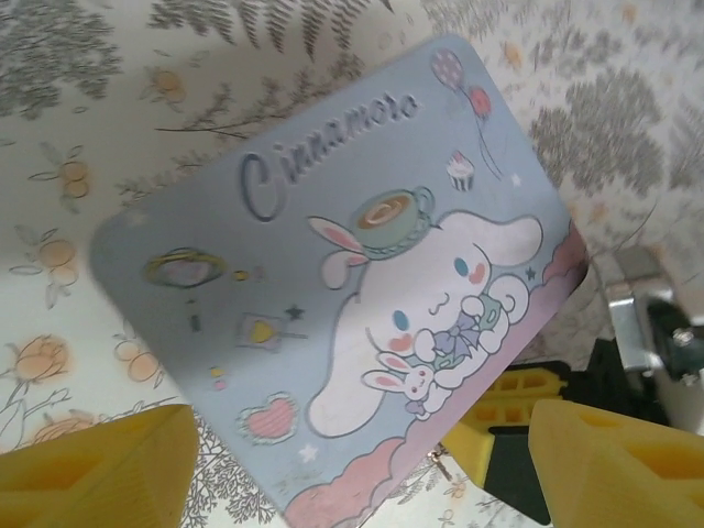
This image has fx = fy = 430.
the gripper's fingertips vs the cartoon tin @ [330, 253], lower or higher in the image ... lower
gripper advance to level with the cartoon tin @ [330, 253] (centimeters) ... 6.7
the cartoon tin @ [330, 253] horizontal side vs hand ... left
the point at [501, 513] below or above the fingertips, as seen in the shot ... below
